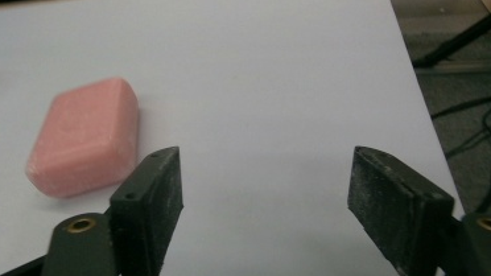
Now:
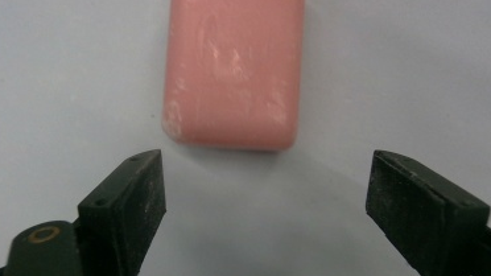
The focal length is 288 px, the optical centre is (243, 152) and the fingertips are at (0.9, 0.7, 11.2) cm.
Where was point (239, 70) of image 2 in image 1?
[79, 124]
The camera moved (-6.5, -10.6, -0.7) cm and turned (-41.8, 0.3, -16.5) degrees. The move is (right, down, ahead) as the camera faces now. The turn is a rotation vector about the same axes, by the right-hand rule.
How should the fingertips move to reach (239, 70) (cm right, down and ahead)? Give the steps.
Match in image 1: (79, 124)
Lens distortion: small
Without the rotation = (79, 124) rotated by (41.8, -0.3, 16.5) degrees = (46, -251)
Disparity in y = -251 − 70 = -321 px
Pixels from centre = -251 − 152 = -403 px
Depth = (focal length × move down − pixels from centre × move ahead) ÷ disparity = (288 × (-10.6) − (-403) × (-0.7)) ÷ (-321) = (-3052.8 − 282.1) ÷ (-321) = -3334.9 ÷ (-321) = 10.4 cm
Right of the camera = (x − centre x) × depth ÷ focal length = (239 − 243) × 10.4 ÷ 288 = -0.1 cm
Down from the camera = (y − centre y) × depth ÷ focal length = (70 − 152) × 10.4 ÷ 288 = -3.0 cm
From the fingertips = (right, down, depth) − fingertips = (-0.1, -3.0, 10.4) − (0.9, 0.7, 11.2) = (-1.0, -3.7, -0.8) cm
Between the fingers? no
